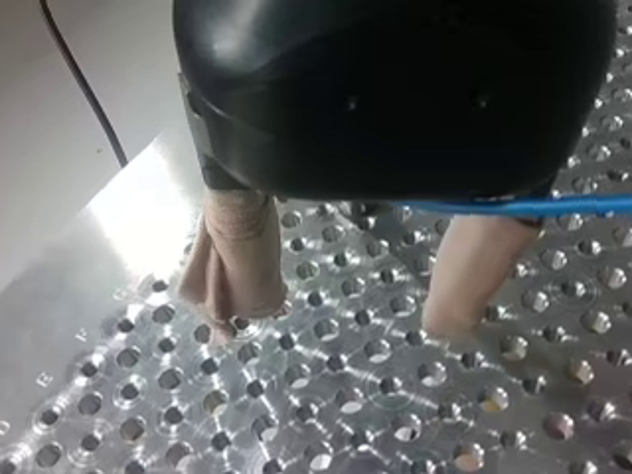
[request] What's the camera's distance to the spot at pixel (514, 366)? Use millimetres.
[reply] 188 mm.
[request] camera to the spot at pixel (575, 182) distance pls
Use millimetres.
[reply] 234 mm.
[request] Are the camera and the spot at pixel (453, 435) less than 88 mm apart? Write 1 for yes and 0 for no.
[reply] 0
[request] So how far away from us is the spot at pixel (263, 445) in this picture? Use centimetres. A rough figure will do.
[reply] 18 cm.
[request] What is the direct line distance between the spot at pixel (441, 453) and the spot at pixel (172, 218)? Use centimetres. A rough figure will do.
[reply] 15 cm.
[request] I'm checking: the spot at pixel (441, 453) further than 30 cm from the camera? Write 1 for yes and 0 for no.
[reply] 0
